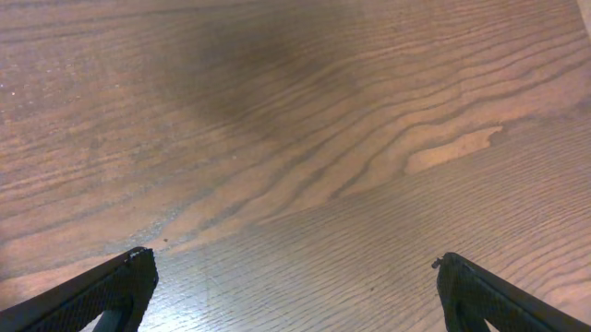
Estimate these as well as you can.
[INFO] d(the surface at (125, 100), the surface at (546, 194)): 41.7 centimeters.
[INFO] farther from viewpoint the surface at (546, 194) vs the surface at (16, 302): The surface at (546, 194).
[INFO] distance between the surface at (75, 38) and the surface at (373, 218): 29.2 centimeters.
